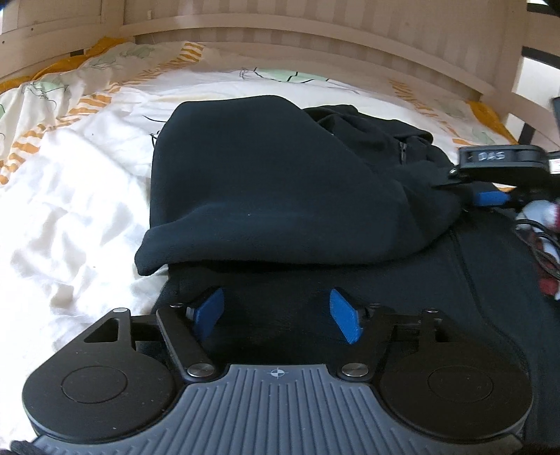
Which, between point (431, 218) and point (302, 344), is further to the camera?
point (431, 218)

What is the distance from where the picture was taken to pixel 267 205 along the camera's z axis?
0.158m

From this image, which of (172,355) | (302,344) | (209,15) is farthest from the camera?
(209,15)

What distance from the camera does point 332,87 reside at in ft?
1.956

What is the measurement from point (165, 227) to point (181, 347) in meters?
0.086

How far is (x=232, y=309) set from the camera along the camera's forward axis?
5.18 inches

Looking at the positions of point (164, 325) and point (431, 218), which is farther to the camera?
point (431, 218)

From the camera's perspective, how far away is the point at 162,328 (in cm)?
8.1

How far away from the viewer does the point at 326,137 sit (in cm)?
18.5

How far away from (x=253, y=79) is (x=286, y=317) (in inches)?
26.18

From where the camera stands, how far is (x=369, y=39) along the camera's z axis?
787mm

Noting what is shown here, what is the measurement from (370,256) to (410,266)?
0.105 ft

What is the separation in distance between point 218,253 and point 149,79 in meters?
0.665

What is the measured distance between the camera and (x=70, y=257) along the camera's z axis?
0.443 ft

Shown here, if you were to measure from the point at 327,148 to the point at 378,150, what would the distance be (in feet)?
0.467

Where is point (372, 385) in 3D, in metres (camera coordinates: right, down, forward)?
(0.024, 0.038, 0.054)

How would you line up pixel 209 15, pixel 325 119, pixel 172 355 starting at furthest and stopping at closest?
pixel 209 15
pixel 325 119
pixel 172 355

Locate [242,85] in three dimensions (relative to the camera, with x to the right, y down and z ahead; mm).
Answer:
(-69, -294, 451)

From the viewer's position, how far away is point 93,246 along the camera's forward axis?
0.483 ft

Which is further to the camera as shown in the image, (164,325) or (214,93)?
(214,93)

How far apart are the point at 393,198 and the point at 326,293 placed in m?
0.084

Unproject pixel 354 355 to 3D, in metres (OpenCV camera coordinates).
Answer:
(0.022, 0.035, 0.067)

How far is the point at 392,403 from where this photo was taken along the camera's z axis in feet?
0.152
